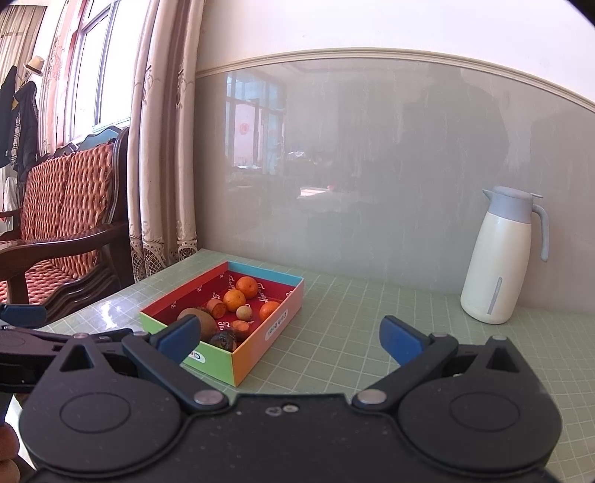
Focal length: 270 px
- Given pixel column 425, row 306 and pixel column 470, row 350, return the one closer to the camera.
- pixel column 470, row 350
- Is the gap between the camera and pixel column 234, row 35 smaller than 110 cm?
- yes
- Determine whether pixel column 221, row 160 is positioned at a distance of less than 30 cm from the camera.
- no
- please estimate depth for pixel column 343, row 64
I need it in cm.
- around 52.9 cm
- Give the depth of pixel column 409, row 269 relative to the camera. I need it in cm.
- around 60.3 cm
- How far does pixel column 337, row 187 lie from the point of view of this shot? I need it in cm.
- around 62.5 cm
- What's the length of the vector from pixel column 470, row 350 to pixel column 337, row 187? I need it in cm.
- around 58.1 cm
